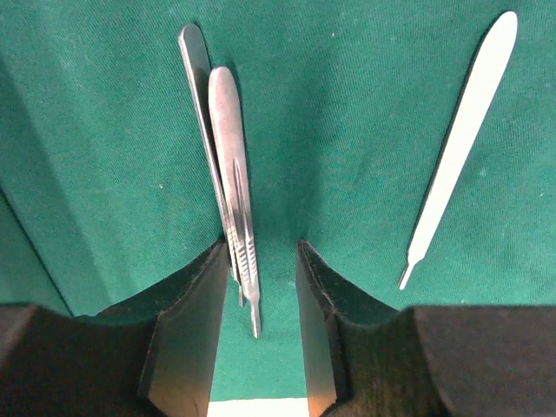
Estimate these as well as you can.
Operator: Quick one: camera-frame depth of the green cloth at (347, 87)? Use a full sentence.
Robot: The picture puts the green cloth at (347, 87) at a depth of 11.6 cm.
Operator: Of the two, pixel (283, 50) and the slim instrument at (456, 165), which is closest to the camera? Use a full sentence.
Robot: From the camera's viewpoint, the closer of pixel (283, 50) and the slim instrument at (456, 165) is pixel (283, 50).
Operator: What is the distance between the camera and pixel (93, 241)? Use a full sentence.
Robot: From where the picture was taken, pixel (93, 241) is about 14.3 cm away.
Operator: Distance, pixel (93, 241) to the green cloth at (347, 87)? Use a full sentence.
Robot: Pixel (93, 241) and the green cloth at (347, 87) sit about 12.0 cm from each other.
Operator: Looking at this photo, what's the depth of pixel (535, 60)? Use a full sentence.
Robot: Pixel (535, 60) has a depth from the camera of 11.4 cm.
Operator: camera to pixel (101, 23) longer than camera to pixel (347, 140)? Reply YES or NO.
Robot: NO
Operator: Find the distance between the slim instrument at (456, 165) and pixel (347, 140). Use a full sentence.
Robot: The distance separating the slim instrument at (456, 165) and pixel (347, 140) is roughly 4.6 cm.
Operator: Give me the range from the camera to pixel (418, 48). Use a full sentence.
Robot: From where the picture was taken, pixel (418, 48) is about 11.0 cm away.
